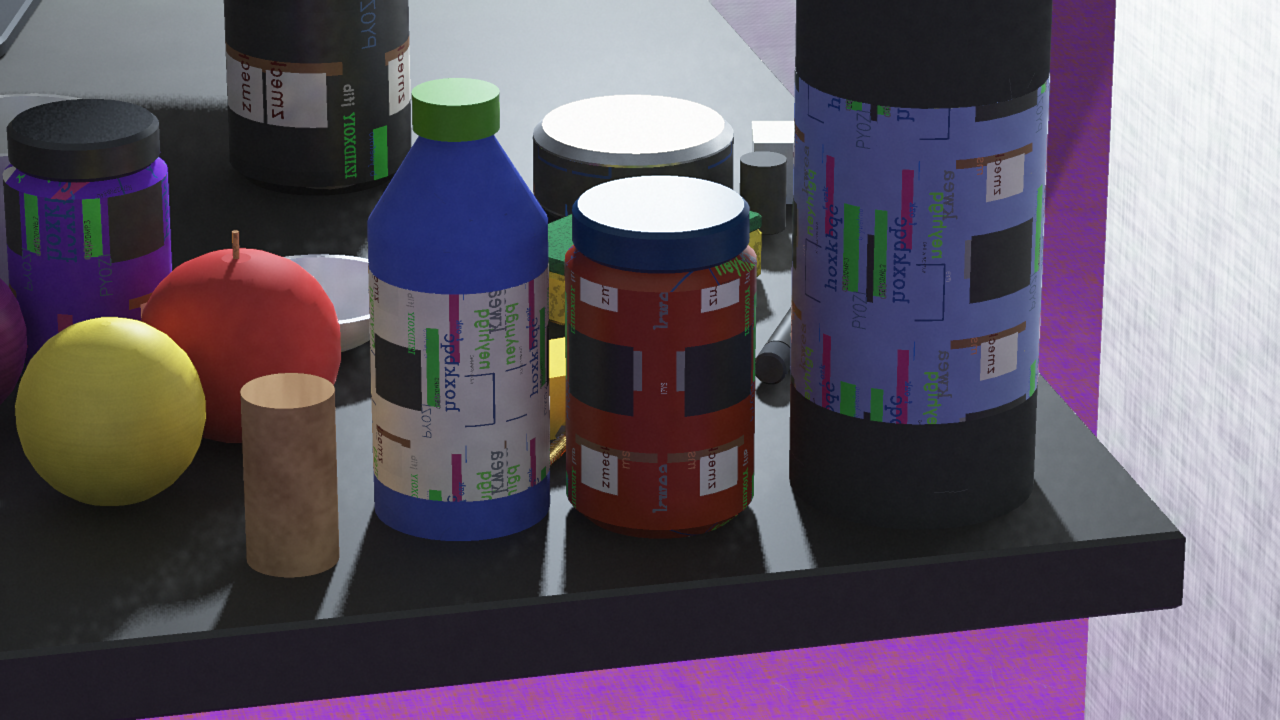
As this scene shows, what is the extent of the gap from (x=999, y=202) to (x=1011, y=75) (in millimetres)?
45

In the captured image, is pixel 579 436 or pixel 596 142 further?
pixel 596 142

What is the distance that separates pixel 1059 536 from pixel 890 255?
0.12 m

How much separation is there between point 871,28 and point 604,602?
214 mm

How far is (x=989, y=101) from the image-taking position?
1.41 metres

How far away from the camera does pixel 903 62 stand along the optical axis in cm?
140.1

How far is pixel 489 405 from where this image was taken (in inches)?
56.61

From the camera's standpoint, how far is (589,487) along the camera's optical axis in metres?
1.46

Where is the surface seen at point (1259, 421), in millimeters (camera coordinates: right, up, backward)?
(330, -33, -2229)

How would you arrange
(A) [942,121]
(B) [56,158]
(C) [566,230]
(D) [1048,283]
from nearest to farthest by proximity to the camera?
(A) [942,121], (B) [56,158], (C) [566,230], (D) [1048,283]

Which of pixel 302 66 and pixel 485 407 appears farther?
pixel 302 66

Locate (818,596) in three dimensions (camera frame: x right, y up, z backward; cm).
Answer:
(6.1, -8.1, -143.6)

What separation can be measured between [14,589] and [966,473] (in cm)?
33.1

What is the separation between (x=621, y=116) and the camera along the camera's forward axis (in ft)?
5.83

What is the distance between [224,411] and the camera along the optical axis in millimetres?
1504

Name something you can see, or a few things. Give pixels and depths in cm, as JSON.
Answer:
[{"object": "bottle", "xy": [459, 328], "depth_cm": 142.5}, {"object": "ball", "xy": [110, 411], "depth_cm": 144.3}]

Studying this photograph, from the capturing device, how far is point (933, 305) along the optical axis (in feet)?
4.70

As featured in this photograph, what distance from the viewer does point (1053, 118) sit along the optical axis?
463.7 cm
